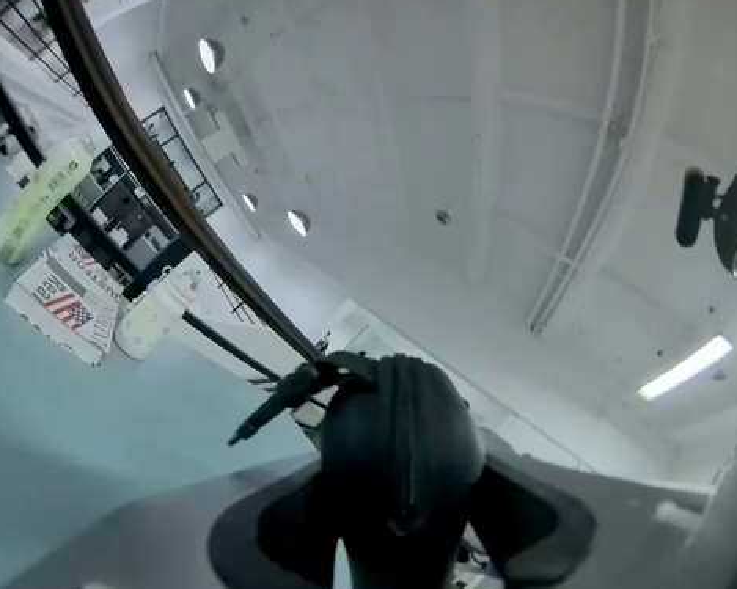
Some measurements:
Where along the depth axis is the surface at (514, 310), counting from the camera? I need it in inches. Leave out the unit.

133.1

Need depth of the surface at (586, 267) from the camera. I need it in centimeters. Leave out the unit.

189.9

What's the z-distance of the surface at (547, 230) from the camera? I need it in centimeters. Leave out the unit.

230.4

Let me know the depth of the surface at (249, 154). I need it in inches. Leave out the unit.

216.3

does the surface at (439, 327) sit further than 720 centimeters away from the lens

no

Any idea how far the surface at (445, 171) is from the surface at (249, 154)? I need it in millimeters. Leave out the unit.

5121

